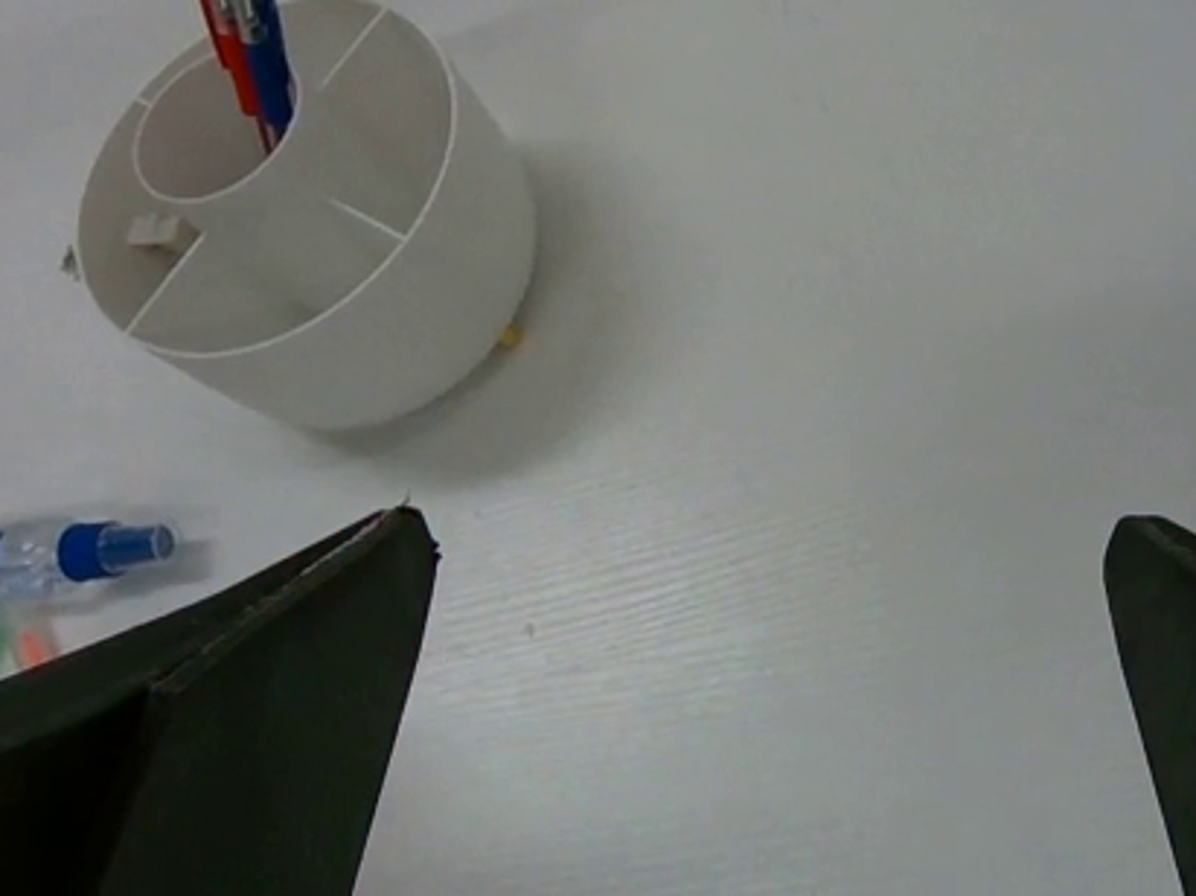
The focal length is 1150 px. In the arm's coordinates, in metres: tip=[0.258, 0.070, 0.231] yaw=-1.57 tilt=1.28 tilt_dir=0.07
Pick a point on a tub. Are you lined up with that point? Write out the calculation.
Tub: at (336, 312)
Spot straight below the gripper: (943, 739)
Offset right in the image ≈ -0.173 m
Offset up in the image ≈ 0.123 m
Image right, in the arm's axes = (cos(yaw), sin(yaw)) = (cos(-1.57), sin(-1.57)) = (0.001, -1.000)
Image up, in the arm's axes = (-sin(yaw), cos(yaw)) = (1.000, 0.001)
Move = offset right * image right + offset up * image up = -0.173 * (0.001, -1.000) + 0.123 * (1.000, 0.001) = (0.123, 0.173) m
New position = tip + move = (0.258, 0.070) + (0.123, 0.173) = (0.381, 0.243) m
Length of the move = sqrt(0.123^2 + 0.173^2) = 0.212 m
Lined up (within 0.02 m)? 0.212 >= 0.02, so no
